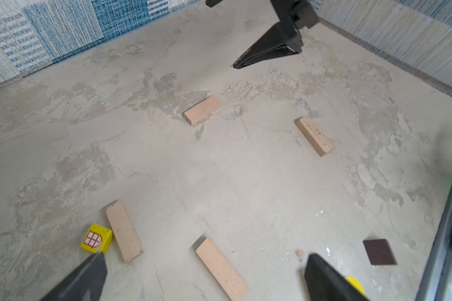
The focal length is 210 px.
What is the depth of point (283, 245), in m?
0.31
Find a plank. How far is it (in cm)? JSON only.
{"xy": [123, 230], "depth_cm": 29.1}
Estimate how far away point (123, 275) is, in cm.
27.7
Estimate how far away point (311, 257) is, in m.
0.09
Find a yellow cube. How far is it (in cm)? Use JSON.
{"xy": [96, 238], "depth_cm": 28.0}
